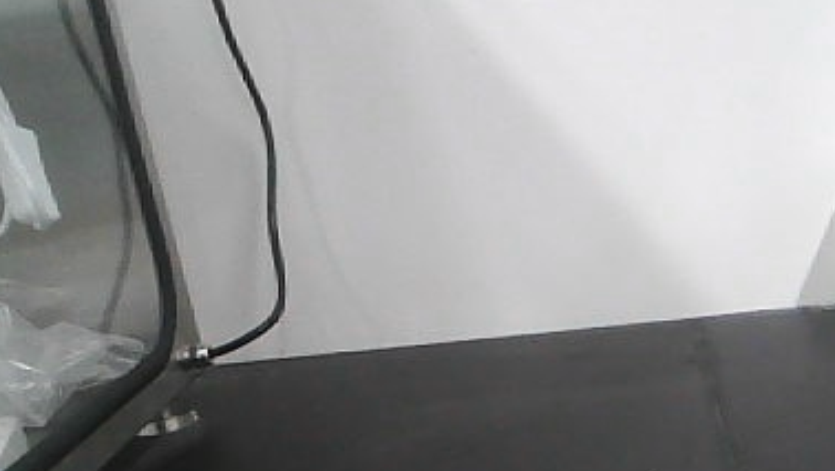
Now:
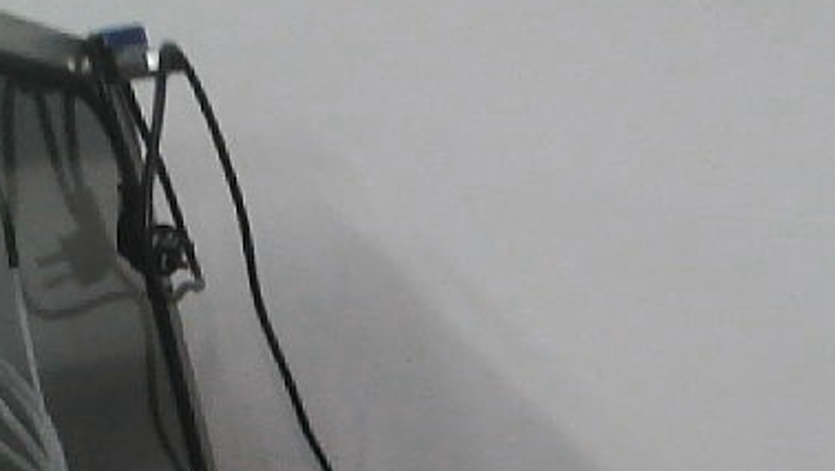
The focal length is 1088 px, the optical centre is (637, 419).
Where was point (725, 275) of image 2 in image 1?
out of view
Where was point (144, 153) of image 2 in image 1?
out of view
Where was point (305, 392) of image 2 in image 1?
[229, 14]
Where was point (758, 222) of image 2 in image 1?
out of view
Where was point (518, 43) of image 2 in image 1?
out of view
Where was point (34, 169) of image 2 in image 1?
out of view
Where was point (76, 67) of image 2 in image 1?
out of view
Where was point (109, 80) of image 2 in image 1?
out of view
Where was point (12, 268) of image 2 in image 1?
out of view
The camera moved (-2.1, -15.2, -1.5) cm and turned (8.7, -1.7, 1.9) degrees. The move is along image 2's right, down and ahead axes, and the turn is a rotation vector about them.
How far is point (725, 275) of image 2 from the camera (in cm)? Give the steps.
In image 1: out of view, so can't triangulate
Depth by eye ≈ 91.2 cm
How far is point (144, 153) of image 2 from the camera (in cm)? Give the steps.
In image 1: out of view, so can't triangulate
Depth by eye ≈ 72.9 cm
